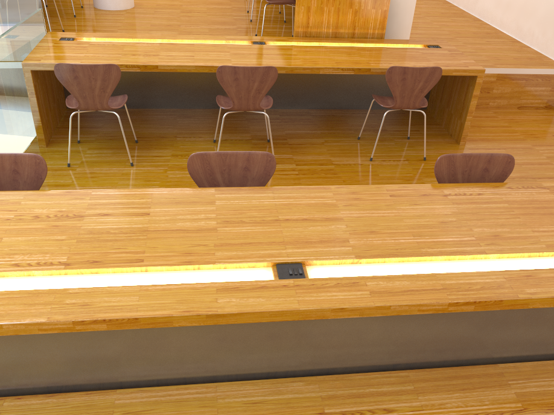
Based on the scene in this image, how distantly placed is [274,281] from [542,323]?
0.95 meters

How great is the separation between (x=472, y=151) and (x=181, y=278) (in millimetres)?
3031

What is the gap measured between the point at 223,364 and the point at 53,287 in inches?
23.7

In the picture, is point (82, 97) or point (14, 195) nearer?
point (14, 195)

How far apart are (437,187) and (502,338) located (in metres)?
0.74

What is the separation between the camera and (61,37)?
13.1ft

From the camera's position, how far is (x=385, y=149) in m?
4.07

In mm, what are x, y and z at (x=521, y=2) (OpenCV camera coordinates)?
(2519, -2113, 5548)

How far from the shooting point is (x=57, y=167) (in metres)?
3.55

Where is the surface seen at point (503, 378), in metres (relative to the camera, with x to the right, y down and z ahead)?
(0.79, 0.60, 1.86)

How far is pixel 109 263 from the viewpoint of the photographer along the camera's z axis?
5.88 ft

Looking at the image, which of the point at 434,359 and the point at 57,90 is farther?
the point at 57,90

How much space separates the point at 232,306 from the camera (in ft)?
5.41

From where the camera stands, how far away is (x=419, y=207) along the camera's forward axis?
221 centimetres

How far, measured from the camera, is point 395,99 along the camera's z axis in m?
3.68

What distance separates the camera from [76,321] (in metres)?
1.57

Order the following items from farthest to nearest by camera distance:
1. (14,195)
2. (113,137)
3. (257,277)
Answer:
1. (113,137)
2. (14,195)
3. (257,277)

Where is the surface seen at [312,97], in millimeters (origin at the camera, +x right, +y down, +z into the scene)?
(303, -944, 4605)

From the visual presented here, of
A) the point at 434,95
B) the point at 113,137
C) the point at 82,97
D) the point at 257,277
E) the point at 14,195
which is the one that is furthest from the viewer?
the point at 434,95

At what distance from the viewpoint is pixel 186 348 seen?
1.70m

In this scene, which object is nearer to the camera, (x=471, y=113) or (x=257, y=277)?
(x=257, y=277)

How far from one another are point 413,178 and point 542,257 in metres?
1.75

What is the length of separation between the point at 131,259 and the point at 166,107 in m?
2.89
